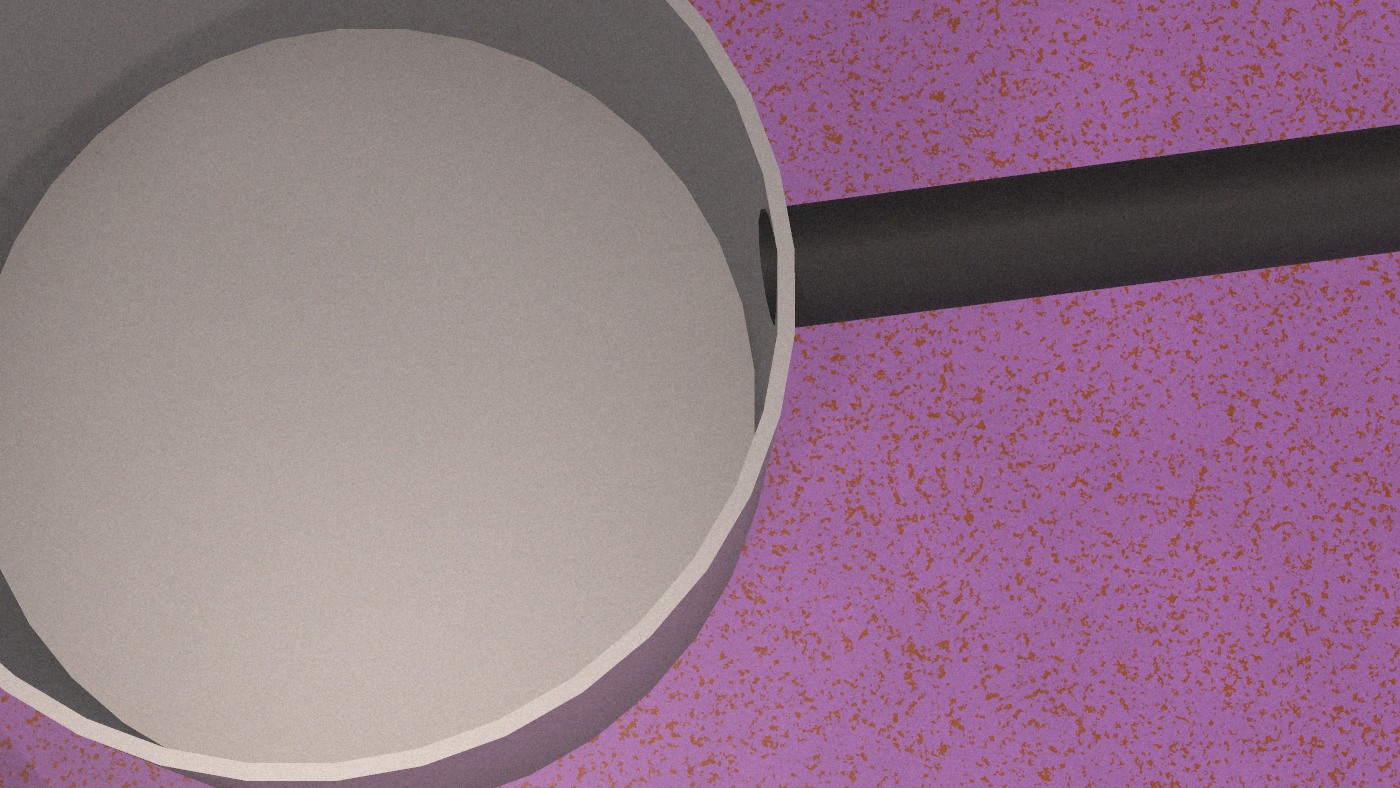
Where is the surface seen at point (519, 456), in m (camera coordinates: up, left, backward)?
(-0.013, 0.036, -0.620)

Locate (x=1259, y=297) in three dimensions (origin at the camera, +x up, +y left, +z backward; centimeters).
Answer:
(2.0, -11.5, -63.1)

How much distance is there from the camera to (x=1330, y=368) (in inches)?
24.74

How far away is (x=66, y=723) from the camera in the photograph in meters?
0.52

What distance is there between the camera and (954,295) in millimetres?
535

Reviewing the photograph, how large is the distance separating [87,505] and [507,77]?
0.402ft

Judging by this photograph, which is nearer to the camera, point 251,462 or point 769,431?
point 769,431

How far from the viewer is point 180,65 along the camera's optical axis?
63.2cm

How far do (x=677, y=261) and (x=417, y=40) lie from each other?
72 millimetres

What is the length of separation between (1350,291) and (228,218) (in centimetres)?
23.0

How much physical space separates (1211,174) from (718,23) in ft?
0.49

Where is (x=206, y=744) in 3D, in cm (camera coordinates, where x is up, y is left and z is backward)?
(-6.9, 9.7, -60.8)

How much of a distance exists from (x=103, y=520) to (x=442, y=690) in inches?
3.02

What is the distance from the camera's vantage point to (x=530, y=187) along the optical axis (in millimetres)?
632

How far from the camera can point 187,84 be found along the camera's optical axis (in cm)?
63.7

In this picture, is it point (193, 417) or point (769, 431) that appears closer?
point (769, 431)

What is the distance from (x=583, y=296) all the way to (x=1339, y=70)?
0.540 feet

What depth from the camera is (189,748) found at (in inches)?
23.93

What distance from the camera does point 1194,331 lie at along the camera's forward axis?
0.63 meters

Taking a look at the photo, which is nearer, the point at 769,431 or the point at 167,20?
the point at 769,431

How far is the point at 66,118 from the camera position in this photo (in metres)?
0.62
